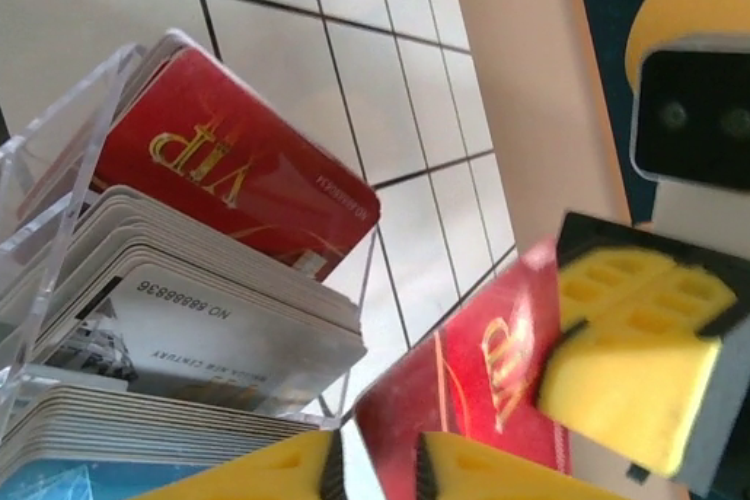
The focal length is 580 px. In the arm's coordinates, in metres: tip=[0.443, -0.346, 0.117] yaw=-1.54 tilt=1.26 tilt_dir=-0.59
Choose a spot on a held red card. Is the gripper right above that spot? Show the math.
Held red card: at (469, 391)
Spot straight below the gripper: (365, 458)
Offset right in the picture ≈ 0.014 m
Offset up in the picture ≈ 0.013 m
Picture right, in the arm's axes = (cos(yaw), sin(yaw)) = (cos(-1.54), sin(-1.54)) = (0.031, -1.000)
Picture up, in the arm's axes = (-sin(yaw), cos(yaw)) = (1.000, 0.031)
Move = offset right × picture right + offset up × picture up = 0.014 × (0.031, -1.000) + 0.013 × (1.000, 0.031) = (0.013, -0.014) m
Goal = tip + move = (0.443, -0.346) + (0.013, -0.014) = (0.456, -0.360) m
Length of the move = √(0.013² + (-0.014)²) = 0.019 m
Lined up (within 0.02 m)? 0.019 < 0.02, so yes
